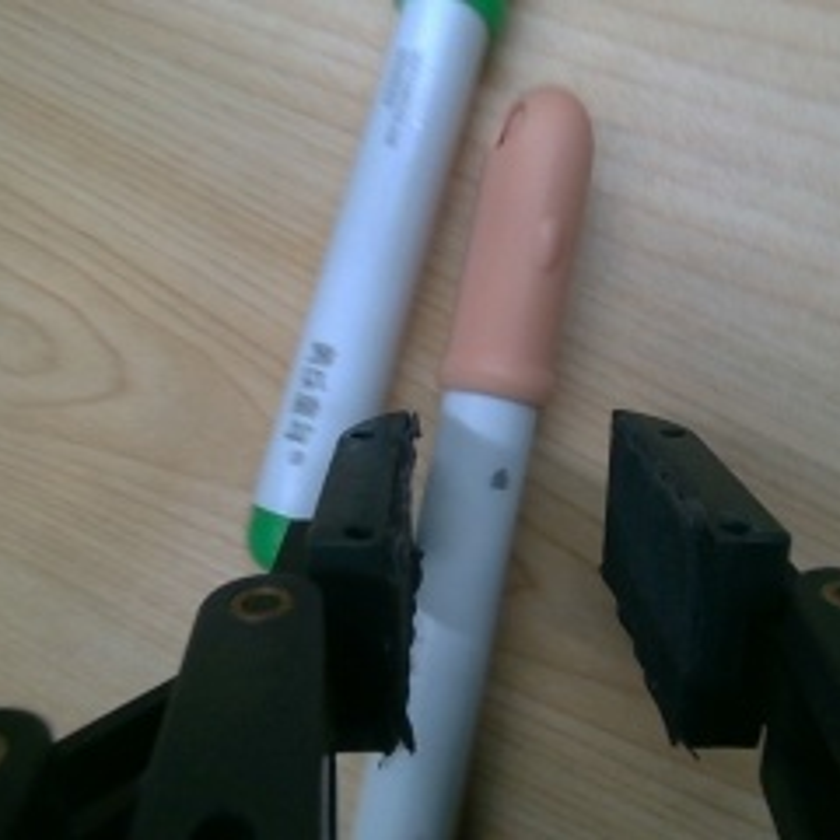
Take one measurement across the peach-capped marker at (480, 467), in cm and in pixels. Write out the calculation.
True size ≈ 1.3 cm
Opposite edges: (432, 458), (521, 475)
Apparent size = √((521 − 432)² + (475 − 458)²) = 91 px
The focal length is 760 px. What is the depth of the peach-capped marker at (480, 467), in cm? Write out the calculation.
Distance from the camera = focal length × true size ÷ apparent size = 760 × 1.3 ÷ 91 = 10.9 cm
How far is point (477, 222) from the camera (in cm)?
11.1
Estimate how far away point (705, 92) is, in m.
0.122
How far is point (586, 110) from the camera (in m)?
0.123
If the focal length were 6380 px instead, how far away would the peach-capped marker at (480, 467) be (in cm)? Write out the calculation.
Distance from the camera = focal length × true size ÷ apparent size = 6380 × 1.3 ÷ 91 = 91.1 cm
